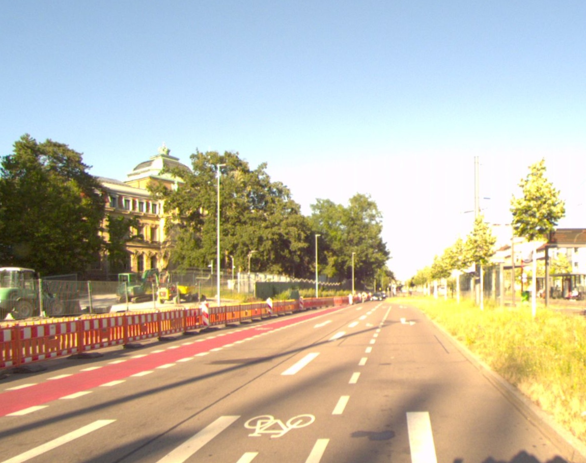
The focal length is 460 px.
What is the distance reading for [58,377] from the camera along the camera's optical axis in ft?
37.3

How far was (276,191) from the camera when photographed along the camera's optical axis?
3221 inches

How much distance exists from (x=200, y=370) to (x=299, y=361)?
221cm

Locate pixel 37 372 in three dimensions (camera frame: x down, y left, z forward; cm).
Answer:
(332, 563, 1178)

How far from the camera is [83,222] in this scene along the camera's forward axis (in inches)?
1967

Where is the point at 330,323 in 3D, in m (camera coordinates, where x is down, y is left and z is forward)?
(4.72, -2.10, 23.52)

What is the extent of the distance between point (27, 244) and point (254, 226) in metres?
27.7

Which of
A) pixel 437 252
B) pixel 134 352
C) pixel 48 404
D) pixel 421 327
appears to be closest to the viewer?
pixel 48 404

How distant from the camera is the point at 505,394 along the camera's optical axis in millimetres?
5944

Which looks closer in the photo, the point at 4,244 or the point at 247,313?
the point at 247,313

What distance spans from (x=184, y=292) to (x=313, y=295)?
18125mm

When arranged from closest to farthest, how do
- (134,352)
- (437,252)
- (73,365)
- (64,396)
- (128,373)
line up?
(64,396) < (128,373) < (73,365) < (134,352) < (437,252)

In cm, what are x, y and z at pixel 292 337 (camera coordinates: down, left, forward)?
(395, -13, 1716)

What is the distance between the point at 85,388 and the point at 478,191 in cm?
2471

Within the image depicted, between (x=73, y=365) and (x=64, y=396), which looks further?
(x=73, y=365)

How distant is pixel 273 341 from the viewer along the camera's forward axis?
654 inches

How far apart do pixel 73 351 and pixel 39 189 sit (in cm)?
4101

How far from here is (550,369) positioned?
23.2 feet

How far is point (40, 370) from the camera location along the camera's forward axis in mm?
12782

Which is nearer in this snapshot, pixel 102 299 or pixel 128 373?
pixel 128 373

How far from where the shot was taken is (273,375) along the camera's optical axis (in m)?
9.56

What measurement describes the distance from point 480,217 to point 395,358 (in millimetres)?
16206

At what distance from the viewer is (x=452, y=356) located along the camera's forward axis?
10.3m
